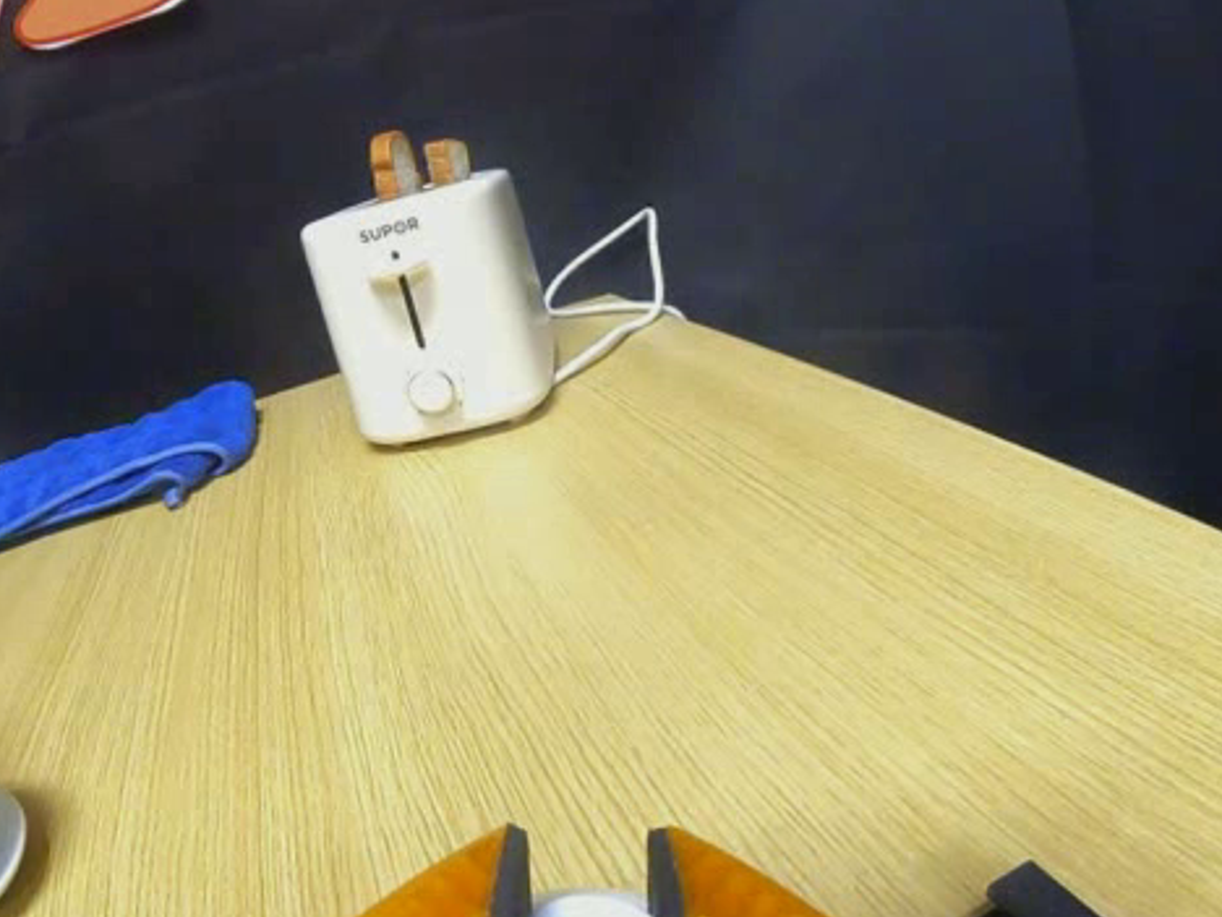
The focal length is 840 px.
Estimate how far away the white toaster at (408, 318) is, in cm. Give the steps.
True size ≈ 14.6 cm
Edge pixels: (329, 341), (537, 282)
Size in the image = √((537 - 329)² + (341 - 282)²) = 216 px
Distance = focal length × true size / size in the image = 840 × 14.6 / 216 = 56.8 cm
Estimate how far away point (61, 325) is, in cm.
67.2
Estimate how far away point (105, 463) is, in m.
0.592
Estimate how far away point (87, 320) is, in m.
0.680
